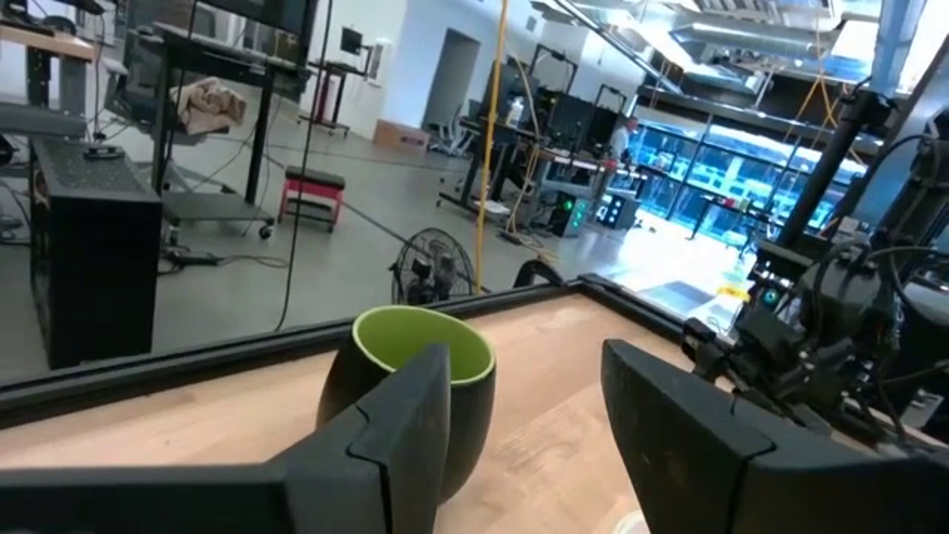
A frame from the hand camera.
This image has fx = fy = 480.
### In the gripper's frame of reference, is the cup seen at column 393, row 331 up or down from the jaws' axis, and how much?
down by 3.3 inches

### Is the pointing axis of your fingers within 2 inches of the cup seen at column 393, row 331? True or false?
false

